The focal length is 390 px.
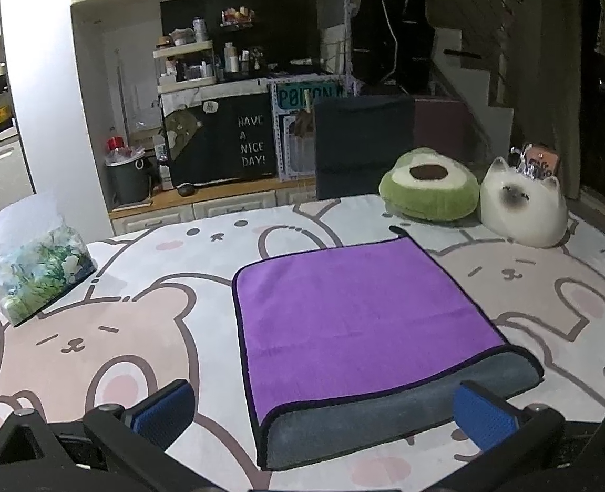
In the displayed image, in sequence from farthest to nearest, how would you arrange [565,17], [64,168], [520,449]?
[565,17]
[64,168]
[520,449]

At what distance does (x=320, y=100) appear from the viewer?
49.79 inches

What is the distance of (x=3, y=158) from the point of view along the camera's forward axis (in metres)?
1.78

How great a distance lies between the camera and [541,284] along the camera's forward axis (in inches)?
19.63

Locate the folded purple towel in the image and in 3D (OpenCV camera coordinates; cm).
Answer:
(357, 324), at (6.3, 9.1, 44.7)

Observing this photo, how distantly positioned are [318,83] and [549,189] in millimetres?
1749

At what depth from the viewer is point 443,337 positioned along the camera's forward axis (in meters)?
0.42

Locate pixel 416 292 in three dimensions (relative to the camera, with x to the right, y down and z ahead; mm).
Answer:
(148, 59, 496)

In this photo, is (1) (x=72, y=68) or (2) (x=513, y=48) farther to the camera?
(2) (x=513, y=48)

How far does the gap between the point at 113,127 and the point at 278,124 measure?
1073 mm

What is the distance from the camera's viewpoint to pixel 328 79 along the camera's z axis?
2.08 meters

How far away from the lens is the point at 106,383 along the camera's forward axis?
389 mm

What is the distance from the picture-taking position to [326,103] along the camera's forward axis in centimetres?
125.0

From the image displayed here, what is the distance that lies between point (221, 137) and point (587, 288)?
202.1 centimetres

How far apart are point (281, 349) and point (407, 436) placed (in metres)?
0.17

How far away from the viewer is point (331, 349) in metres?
0.41

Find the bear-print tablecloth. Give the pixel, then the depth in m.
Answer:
[78, 345], 0.446 m

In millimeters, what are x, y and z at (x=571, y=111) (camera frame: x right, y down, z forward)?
(2064, -1130, 2423)

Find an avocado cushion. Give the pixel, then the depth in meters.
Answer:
(428, 192), 0.626 meters

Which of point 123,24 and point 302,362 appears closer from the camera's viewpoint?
point 302,362
